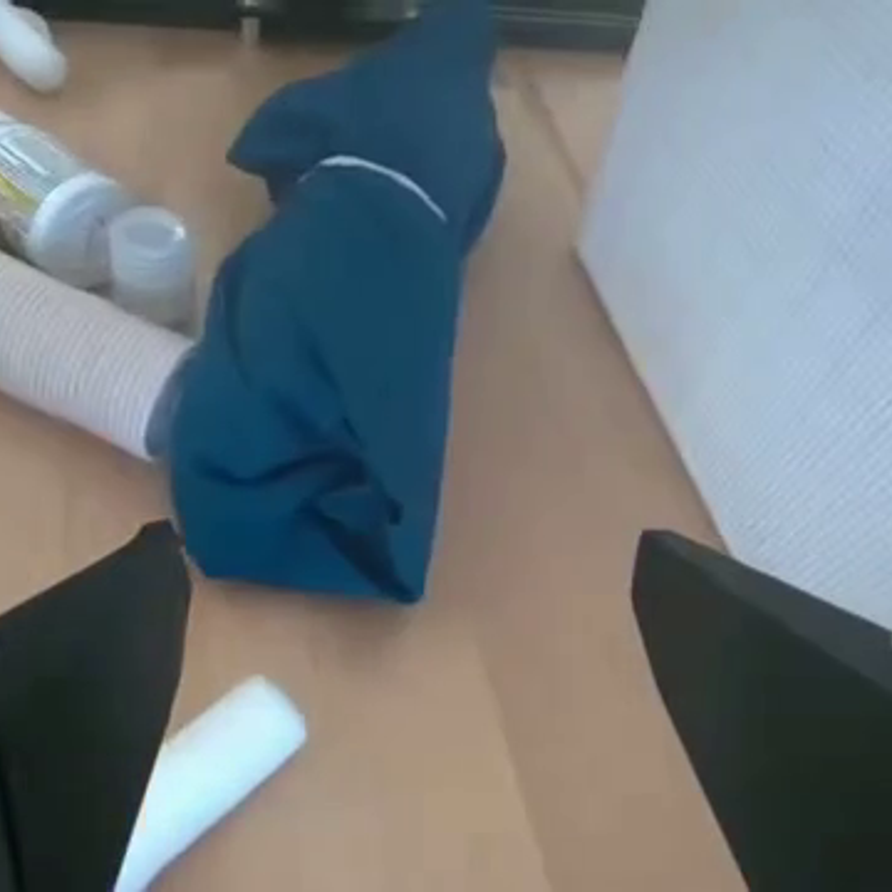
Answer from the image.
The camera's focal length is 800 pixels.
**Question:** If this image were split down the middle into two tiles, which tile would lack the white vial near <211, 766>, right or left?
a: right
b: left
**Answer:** a

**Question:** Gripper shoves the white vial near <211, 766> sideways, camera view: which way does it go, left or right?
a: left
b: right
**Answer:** a

